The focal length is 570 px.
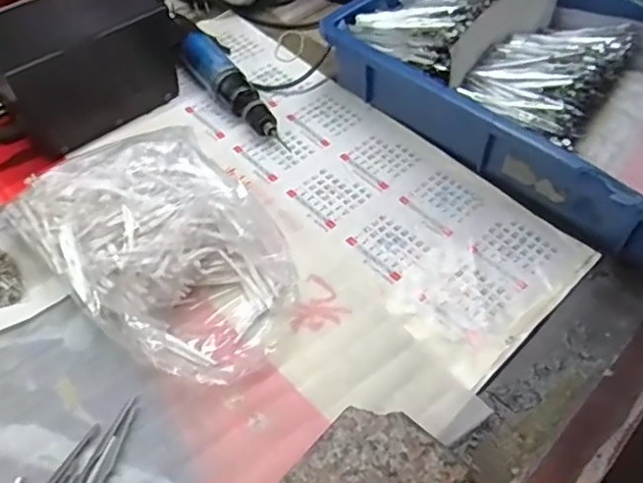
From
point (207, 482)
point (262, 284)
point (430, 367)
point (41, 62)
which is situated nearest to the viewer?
point (207, 482)

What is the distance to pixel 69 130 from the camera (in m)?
0.62

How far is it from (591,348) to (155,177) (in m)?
0.38

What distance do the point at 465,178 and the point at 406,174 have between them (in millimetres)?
58

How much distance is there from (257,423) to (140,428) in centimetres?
8.3

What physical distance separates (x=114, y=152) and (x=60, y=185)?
0.164ft

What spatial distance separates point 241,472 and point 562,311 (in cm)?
28.5

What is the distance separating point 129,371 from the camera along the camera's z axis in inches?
17.24

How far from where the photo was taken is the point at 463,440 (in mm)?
399

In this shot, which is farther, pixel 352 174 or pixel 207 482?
pixel 352 174

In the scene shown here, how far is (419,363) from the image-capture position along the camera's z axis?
43.3 cm

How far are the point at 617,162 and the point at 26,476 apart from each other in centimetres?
58.1

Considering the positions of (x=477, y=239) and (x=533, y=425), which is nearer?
(x=533, y=425)

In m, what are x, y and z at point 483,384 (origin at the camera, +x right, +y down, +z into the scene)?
(0.122, 0.107, 0.416)

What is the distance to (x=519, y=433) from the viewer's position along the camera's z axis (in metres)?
0.40

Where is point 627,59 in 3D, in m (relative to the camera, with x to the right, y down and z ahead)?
(0.348, -0.206, 0.630)

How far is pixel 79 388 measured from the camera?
17.03 inches

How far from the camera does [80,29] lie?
0.63 m

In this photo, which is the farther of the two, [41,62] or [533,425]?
[41,62]

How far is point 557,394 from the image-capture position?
16.30 inches

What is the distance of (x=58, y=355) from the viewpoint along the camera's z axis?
0.45 m

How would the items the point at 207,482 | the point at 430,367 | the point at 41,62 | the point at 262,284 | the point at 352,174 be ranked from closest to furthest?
the point at 207,482
the point at 430,367
the point at 262,284
the point at 352,174
the point at 41,62

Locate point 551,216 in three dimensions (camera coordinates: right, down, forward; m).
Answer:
(0.219, -0.024, 0.529)
